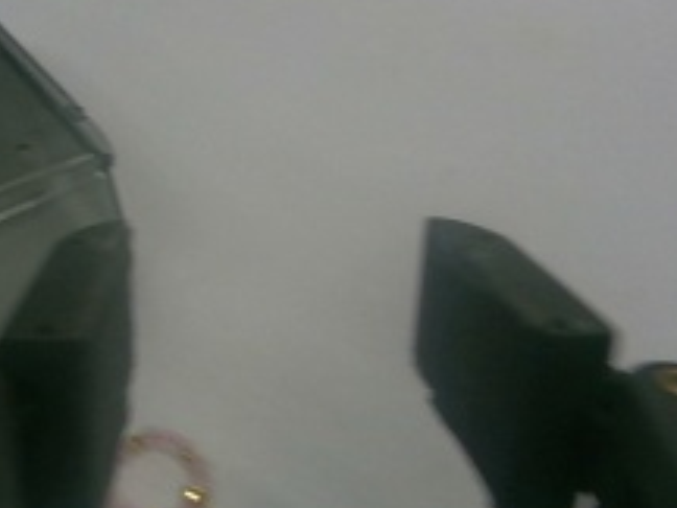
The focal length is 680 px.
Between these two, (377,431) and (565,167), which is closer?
(377,431)

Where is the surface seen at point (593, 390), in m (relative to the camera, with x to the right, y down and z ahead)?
(0.028, 0.015, 0.081)

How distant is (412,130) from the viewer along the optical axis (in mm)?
243

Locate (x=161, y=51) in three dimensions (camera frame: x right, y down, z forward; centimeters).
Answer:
(-7.7, -8.8, 29.1)

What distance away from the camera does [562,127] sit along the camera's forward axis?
241 mm

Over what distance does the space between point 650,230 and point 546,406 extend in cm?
14.2

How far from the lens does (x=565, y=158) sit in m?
0.230

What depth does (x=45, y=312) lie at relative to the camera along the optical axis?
76mm

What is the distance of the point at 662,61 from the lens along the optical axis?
0.268 metres

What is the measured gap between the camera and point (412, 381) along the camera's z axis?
16.9 centimetres

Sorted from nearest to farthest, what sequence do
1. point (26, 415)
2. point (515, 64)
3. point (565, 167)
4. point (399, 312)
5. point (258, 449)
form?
point (26, 415), point (258, 449), point (399, 312), point (565, 167), point (515, 64)

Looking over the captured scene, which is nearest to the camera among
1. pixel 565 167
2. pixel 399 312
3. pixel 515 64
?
pixel 399 312

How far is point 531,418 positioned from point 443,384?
0.060ft

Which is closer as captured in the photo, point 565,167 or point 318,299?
point 318,299

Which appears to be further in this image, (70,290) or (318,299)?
(318,299)

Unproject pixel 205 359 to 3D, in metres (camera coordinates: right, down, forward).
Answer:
(-0.035, 0.027, 0.173)

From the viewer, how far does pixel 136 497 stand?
146 millimetres

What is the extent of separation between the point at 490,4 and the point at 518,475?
0.262 m

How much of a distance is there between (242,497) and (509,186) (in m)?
0.127

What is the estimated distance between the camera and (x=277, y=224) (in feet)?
0.688

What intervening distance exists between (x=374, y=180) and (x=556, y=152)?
59 millimetres

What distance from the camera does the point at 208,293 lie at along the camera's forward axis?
190 millimetres
